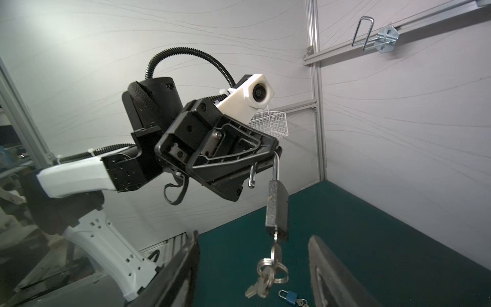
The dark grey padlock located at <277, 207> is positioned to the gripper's right.
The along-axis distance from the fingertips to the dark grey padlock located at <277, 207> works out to 0.8 in.
